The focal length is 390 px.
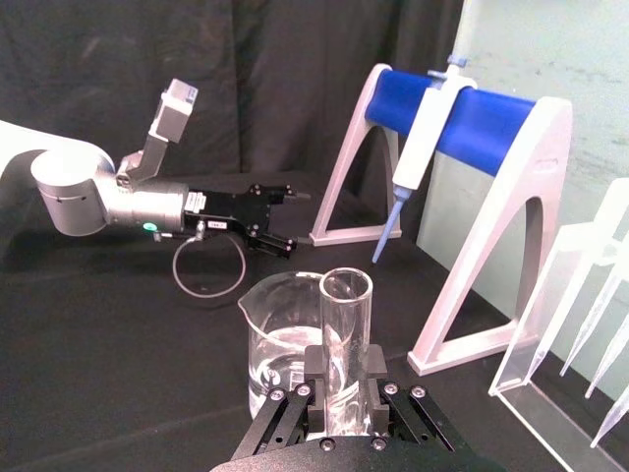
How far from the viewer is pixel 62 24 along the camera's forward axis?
0.65 m

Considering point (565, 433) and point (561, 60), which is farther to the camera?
point (561, 60)

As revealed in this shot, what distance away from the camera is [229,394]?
1.183 ft

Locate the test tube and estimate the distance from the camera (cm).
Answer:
[343, 324], 13.3 cm

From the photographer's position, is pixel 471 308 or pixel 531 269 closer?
pixel 531 269

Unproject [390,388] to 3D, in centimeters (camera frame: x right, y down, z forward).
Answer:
(2.8, 5.6, 14.2)

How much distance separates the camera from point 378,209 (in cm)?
104.2

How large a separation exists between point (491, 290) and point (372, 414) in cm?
86.8

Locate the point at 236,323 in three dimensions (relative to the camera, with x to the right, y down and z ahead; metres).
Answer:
(-0.090, 0.100, 0.448)

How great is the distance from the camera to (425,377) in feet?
1.32

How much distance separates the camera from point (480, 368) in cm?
41.6

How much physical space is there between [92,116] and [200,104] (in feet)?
0.66

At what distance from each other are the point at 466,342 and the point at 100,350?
391 mm

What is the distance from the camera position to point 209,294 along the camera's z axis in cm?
48.7

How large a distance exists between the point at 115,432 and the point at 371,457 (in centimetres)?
30.4

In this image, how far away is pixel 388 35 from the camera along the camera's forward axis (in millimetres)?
848

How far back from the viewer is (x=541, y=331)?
34.1 centimetres

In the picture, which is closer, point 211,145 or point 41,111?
point 41,111
